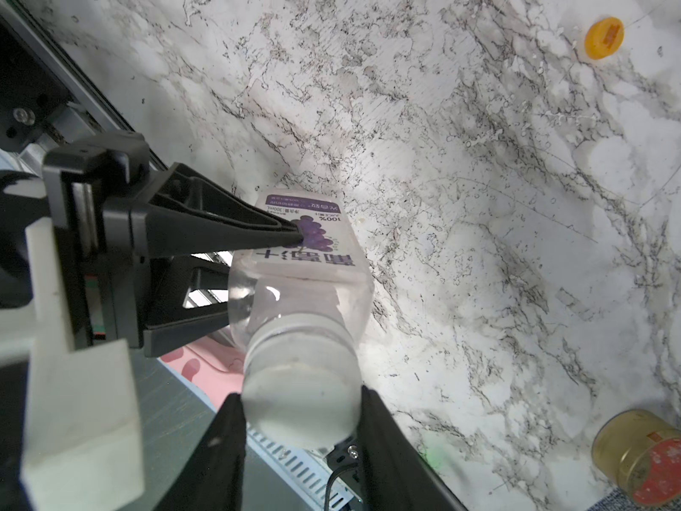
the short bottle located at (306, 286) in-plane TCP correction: left: 0.002 metres, up: 0.015 metres
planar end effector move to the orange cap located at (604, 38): right: 0.266 metres, up: 0.131 metres
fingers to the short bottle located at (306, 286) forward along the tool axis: 0.047 metres
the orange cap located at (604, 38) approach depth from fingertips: 0.249 metres
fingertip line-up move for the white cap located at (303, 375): left: 0.002 metres, up: 0.019 metres
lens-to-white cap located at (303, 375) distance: 0.084 metres
